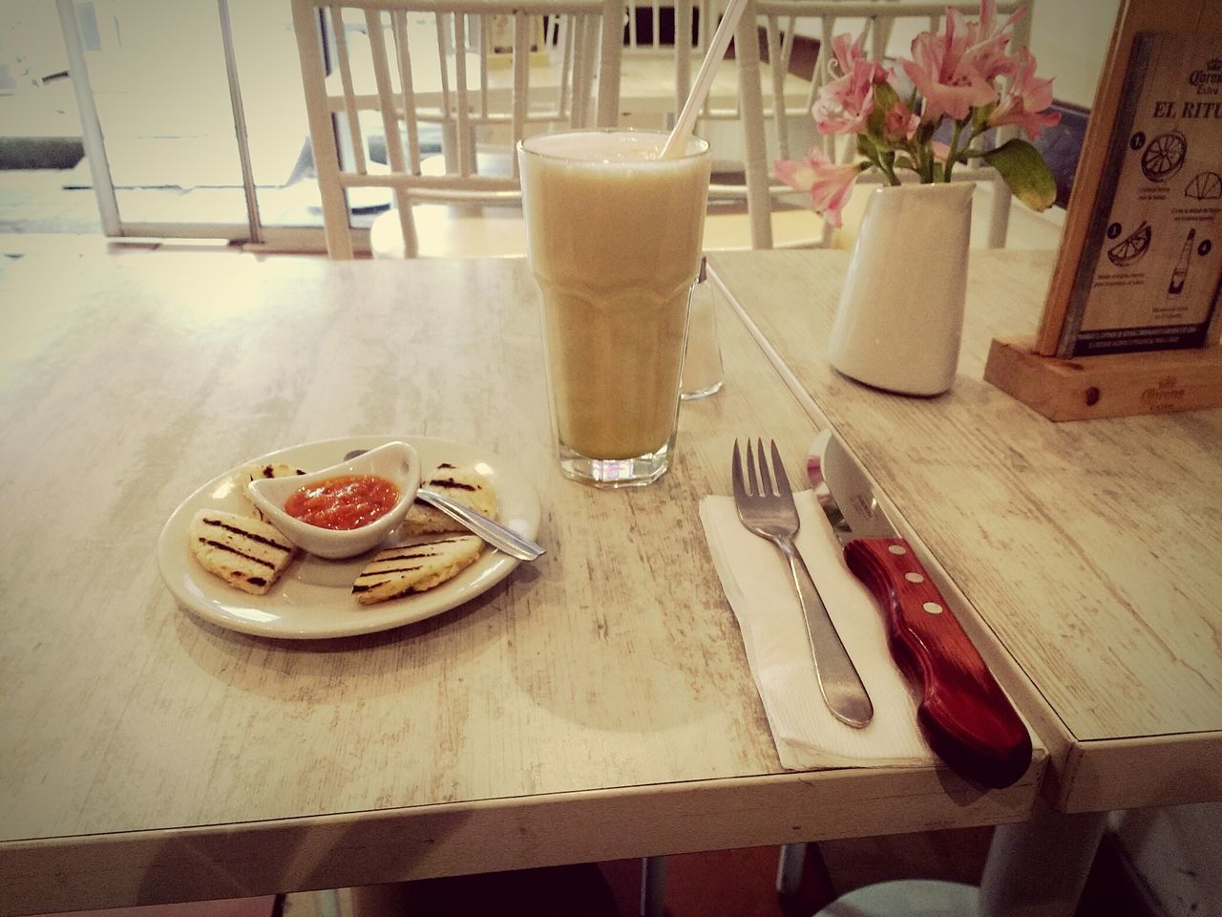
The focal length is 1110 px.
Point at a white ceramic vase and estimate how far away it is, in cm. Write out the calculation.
Position in the image: (906, 290)
Endpoints: (886, 388), (928, 184)
Apparent size = sqrt((928 - 886)**2 + (388 - 184)**2) = 208 px
True size ~ 11.5 cm
Depth = focal length * true size / apparent size = 1110 * 11.5 / 208 = 61.4 cm
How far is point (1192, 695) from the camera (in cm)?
40.5
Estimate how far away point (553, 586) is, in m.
0.470
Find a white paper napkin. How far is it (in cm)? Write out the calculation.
Position in the image: (790, 645)
Endpoints: (729, 498), (878, 764)
Apparent size = sqrt((878 - 729)**2 + (764 - 498)**2) = 305 px
True size ~ 11.9 cm
Depth = focal length * true size / apparent size = 1110 * 11.9 / 305 = 43.3 cm
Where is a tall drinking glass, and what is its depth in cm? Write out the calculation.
Position in the image: (614, 292)
Endpoints: (611, 131), (616, 485)
Apparent size = sqrt((616 - 611)**2 + (485 - 131)**2) = 354 px
True size ~ 16.9 cm
Depth = focal length * true size / apparent size = 1110 * 16.9 / 354 = 53.0 cm
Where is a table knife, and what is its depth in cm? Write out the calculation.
Position in the image: (921, 629)
Endpoints: (816, 437), (1007, 785)
Apparent size = sqrt((1007 - 816)**2 + (785 - 437)**2) = 397 px
True size ~ 14.9 cm
Depth = focal length * true size / apparent size = 1110 * 14.9 / 397 = 41.7 cm
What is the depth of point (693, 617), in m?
0.453
